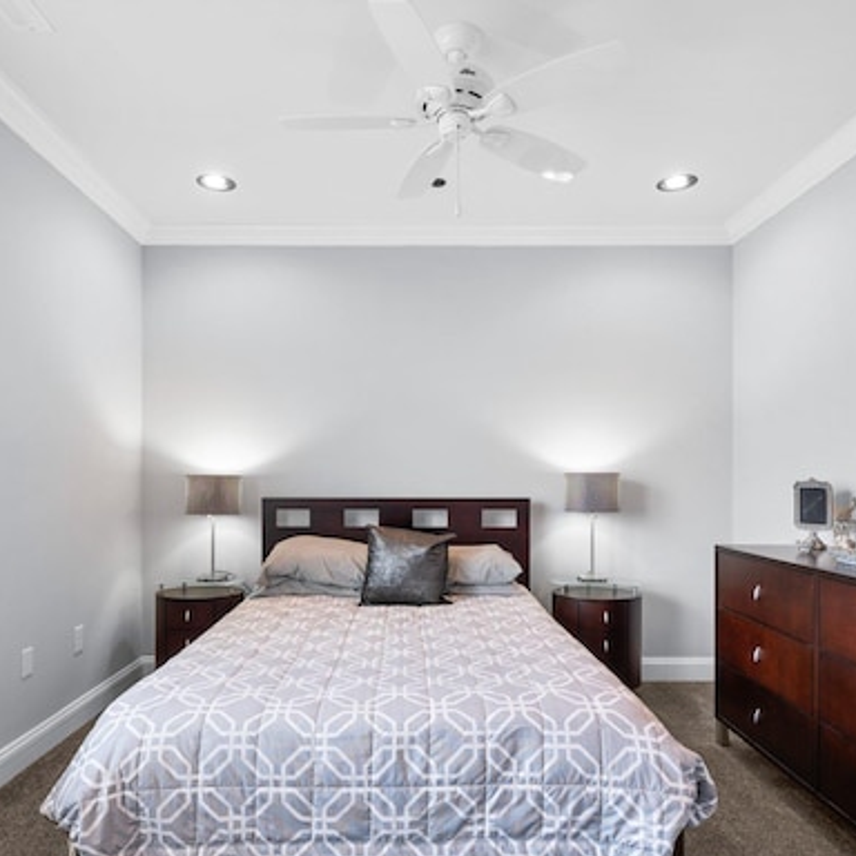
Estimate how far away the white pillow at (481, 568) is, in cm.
343.9
